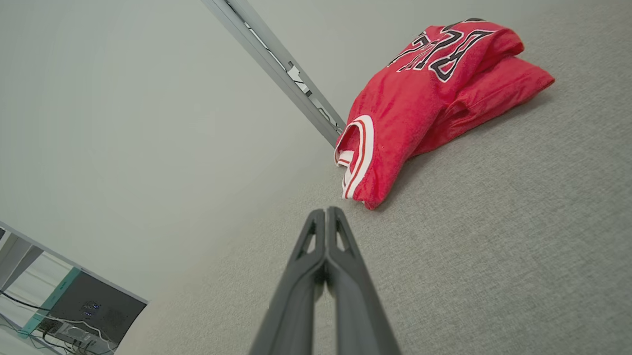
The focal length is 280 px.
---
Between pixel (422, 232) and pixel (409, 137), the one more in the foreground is pixel (422, 232).
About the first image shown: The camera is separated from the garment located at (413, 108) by twenty-six centimetres.
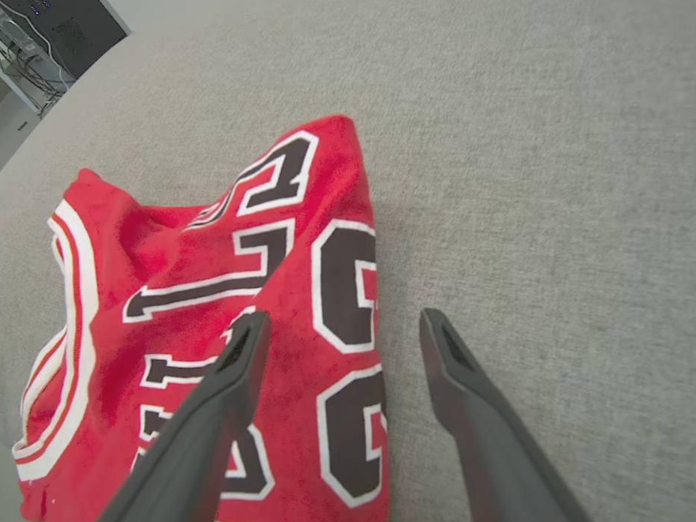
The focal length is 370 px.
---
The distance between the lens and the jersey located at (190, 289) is thirteen centimetres.
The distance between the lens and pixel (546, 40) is nineteen centimetres.
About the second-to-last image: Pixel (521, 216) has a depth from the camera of seventeen centimetres.
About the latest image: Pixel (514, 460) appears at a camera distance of six centimetres.
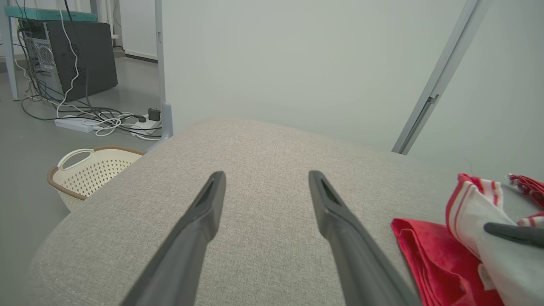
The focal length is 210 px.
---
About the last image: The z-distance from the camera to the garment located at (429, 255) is twenty-one centimetres.
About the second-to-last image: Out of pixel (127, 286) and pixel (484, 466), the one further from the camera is pixel (127, 286).
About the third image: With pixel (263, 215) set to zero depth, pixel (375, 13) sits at thirty-seven centimetres.
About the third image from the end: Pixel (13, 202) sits eighty-four centimetres from the camera.
